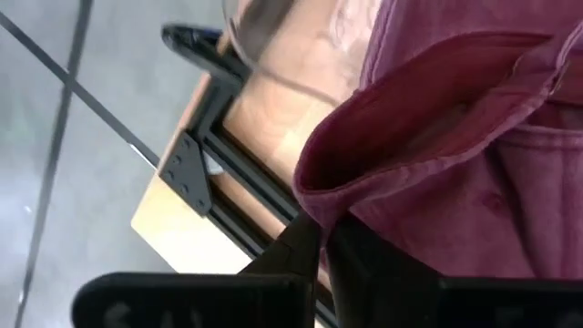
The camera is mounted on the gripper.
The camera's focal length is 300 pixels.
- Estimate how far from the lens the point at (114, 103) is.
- around 159.1 cm
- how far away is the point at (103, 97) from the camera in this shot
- around 161.1 cm
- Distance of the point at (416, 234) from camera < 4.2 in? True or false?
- false
